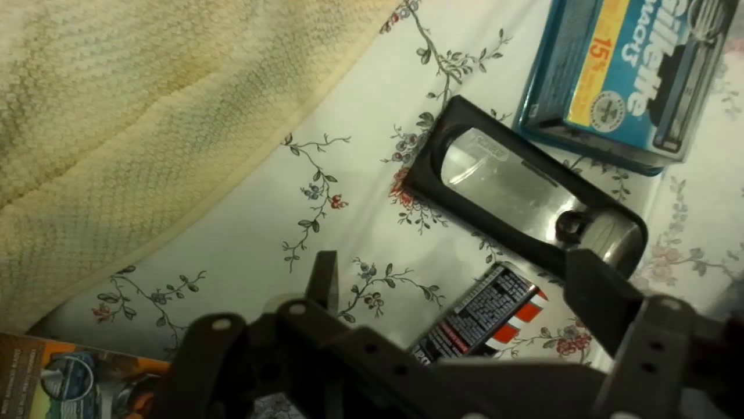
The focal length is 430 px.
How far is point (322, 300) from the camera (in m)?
0.124
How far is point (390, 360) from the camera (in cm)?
8.7
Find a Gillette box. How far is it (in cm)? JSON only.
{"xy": [622, 87], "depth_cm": 22.3}
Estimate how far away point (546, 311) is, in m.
0.272
